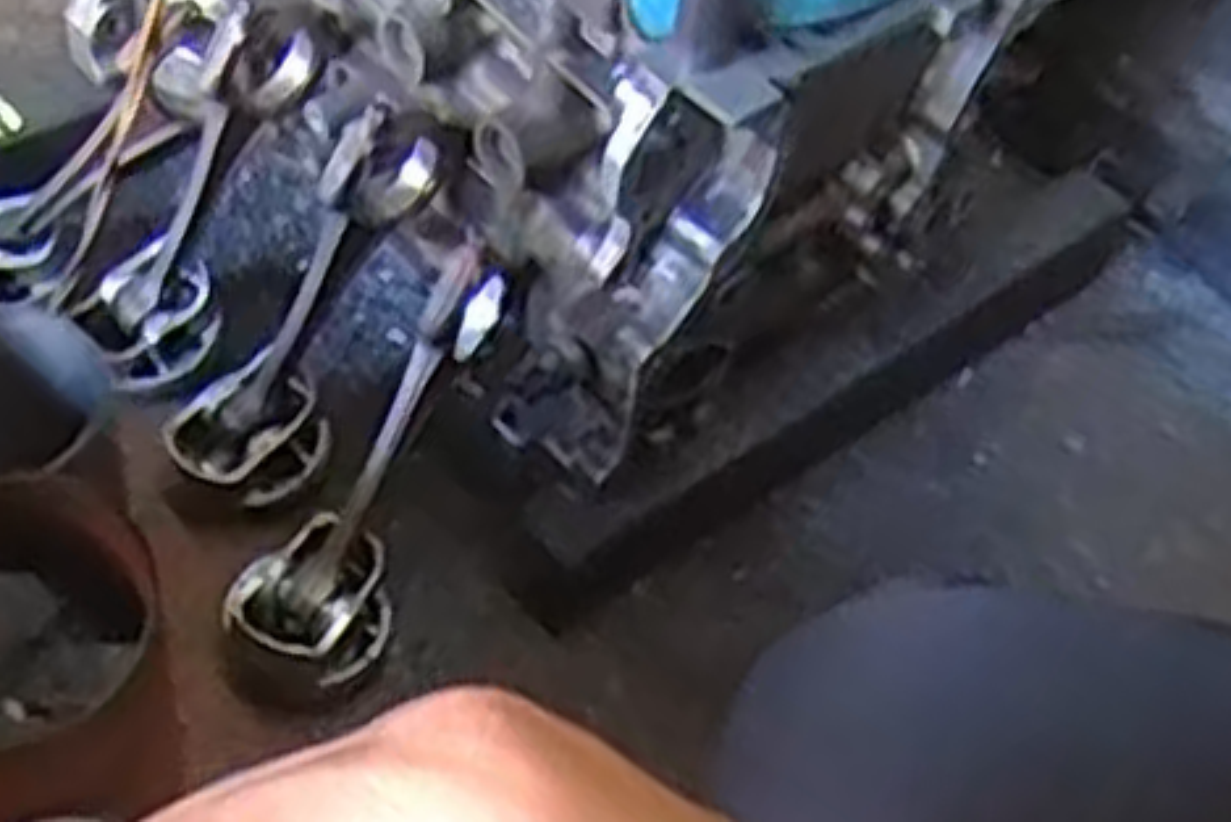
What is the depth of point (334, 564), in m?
0.72
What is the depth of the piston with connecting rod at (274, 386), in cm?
77.8
